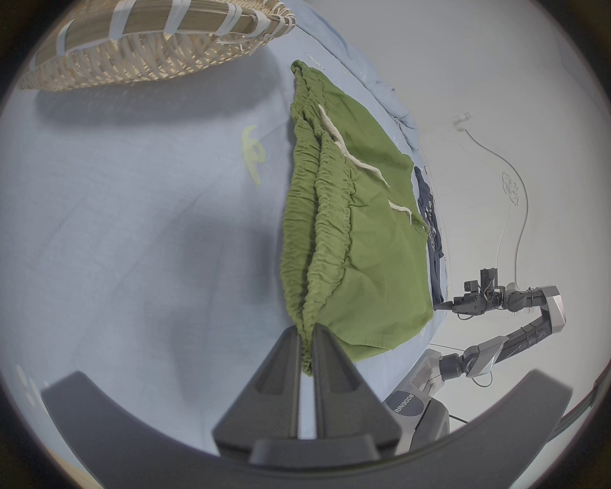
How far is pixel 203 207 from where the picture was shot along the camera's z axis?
89 mm

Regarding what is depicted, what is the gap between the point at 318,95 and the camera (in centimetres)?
15.0

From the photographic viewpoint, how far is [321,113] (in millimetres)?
144

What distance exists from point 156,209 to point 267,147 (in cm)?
9.8

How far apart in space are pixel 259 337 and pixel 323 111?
214 mm

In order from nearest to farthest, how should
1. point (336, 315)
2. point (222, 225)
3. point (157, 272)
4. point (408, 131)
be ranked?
1. point (157, 272)
2. point (222, 225)
3. point (336, 315)
4. point (408, 131)

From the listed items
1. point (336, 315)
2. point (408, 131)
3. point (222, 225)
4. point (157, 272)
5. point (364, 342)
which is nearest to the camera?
point (157, 272)

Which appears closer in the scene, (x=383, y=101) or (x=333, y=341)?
(x=333, y=341)

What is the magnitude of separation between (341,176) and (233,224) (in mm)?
91

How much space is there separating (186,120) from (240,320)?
0.142 meters

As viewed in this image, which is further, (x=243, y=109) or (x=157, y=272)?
(x=243, y=109)

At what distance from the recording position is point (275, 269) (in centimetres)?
11.4

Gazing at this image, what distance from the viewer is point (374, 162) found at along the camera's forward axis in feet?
0.705

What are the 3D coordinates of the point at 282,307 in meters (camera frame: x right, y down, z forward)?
(-0.017, 0.045, 0.113)

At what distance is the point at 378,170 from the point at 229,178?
0.660 feet

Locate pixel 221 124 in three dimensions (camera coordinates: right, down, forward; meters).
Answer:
(-0.065, -0.092, 0.100)

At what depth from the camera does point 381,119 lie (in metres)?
0.441

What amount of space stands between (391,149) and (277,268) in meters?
0.261

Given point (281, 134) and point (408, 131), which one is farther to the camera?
point (408, 131)

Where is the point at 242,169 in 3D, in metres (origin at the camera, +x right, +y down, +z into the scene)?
(-0.046, -0.055, 0.109)

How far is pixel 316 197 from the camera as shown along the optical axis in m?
0.119

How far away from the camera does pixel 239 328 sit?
0.091 metres

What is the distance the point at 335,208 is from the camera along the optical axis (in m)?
0.117
